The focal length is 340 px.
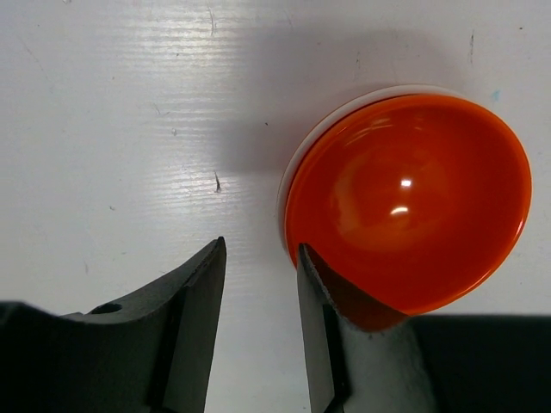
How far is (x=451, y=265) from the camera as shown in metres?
0.178

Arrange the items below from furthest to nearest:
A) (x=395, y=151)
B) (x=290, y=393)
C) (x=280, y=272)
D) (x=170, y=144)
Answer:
(x=290, y=393), (x=280, y=272), (x=170, y=144), (x=395, y=151)

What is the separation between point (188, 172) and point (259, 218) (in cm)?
5.3

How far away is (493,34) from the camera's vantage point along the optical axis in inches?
7.12

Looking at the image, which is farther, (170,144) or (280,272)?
(280,272)

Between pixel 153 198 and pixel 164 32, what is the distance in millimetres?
95

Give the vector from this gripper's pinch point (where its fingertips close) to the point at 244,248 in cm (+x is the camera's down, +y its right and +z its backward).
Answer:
(0.9, -1.4, -7.9)

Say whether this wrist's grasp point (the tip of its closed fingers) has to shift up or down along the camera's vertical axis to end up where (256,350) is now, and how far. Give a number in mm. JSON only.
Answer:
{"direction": "down", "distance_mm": 96}

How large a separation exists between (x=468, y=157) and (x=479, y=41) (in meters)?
0.071

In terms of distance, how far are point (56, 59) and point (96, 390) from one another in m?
0.186

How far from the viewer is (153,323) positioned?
2.53 inches

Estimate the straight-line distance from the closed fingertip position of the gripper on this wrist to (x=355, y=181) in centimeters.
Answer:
6.6

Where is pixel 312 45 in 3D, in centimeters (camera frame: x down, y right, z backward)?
(-8.7, 2.0, -17.9)

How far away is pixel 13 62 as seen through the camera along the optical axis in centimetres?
17.5

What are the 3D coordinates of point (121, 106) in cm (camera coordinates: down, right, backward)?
(-5.7, -8.5, -18.7)

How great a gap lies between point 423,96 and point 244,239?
0.138 meters

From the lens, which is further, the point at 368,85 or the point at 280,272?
the point at 280,272

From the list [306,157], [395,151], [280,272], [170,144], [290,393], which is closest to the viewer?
[306,157]

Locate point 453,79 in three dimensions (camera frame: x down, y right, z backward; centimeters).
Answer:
(-7.3, 10.2, -19.0)

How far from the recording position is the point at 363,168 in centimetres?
17.6

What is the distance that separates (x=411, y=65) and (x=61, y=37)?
186mm

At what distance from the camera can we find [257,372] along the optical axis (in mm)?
279

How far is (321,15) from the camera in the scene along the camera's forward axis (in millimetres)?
173

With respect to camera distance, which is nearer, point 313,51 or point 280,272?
point 313,51

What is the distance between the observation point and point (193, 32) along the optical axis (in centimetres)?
17.3

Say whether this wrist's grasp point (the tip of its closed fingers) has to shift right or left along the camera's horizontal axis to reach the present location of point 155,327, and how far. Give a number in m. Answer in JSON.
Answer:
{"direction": "left", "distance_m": 0.017}

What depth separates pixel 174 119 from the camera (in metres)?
0.191
